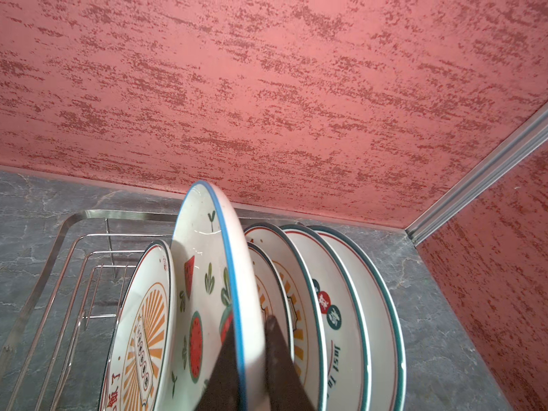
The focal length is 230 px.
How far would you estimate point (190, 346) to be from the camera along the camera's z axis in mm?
158

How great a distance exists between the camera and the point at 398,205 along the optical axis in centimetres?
59.9

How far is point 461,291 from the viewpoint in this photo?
0.567 meters

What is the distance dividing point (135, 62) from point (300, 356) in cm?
37.5

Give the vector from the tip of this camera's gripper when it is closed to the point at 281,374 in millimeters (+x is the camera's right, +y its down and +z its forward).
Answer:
(13, -3, -27)

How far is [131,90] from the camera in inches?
12.52

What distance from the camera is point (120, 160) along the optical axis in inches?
15.75

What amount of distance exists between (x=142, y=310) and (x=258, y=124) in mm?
300

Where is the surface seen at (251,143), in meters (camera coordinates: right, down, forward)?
(-0.042, -0.105, 0.411)

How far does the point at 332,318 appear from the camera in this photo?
0.593ft

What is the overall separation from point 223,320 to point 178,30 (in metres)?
0.322

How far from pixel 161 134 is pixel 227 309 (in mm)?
345

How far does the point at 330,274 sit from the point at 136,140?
14.64 inches

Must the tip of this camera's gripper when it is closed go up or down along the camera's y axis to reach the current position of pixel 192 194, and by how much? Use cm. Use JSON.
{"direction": "up", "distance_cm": 5.7}

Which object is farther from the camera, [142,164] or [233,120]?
[142,164]

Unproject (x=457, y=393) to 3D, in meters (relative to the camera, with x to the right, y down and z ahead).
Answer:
(0.279, 0.270, 0.395)

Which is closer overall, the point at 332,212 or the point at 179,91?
the point at 179,91

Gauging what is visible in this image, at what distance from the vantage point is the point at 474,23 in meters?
0.336

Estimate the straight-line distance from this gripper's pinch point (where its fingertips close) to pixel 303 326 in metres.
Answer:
0.087

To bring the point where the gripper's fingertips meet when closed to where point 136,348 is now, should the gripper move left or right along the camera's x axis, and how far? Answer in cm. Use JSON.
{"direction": "left", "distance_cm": 12.0}

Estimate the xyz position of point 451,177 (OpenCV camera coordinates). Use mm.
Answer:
(388, -59, 556)

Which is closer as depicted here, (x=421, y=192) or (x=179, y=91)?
(x=179, y=91)

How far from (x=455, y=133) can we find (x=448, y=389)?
0.406 m

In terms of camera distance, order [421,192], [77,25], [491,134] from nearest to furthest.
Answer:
[77,25] → [491,134] → [421,192]

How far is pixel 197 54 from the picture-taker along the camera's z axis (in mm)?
300

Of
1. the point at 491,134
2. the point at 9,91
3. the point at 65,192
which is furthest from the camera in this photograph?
the point at 491,134

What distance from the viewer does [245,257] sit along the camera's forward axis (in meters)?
0.085
